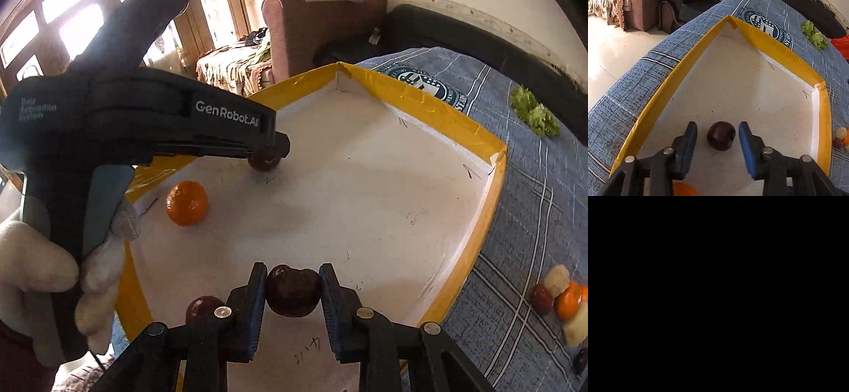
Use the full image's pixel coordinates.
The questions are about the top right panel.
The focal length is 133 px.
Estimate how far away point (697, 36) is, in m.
0.199
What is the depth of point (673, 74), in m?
0.116
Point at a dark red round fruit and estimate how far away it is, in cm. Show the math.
Position in the image: (721, 136)
Endpoints: (708, 130), (733, 140)
Apparent span = √((733 - 708)² + (140 - 130)²) = 27 px
True span ≈ 2.7 cm
Depth = focal length · true span / apparent span = 133 · 2.7 / 27 = 13.3 cm
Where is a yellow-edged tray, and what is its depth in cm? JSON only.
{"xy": [775, 49], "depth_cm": 21.1}
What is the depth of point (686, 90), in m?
0.149
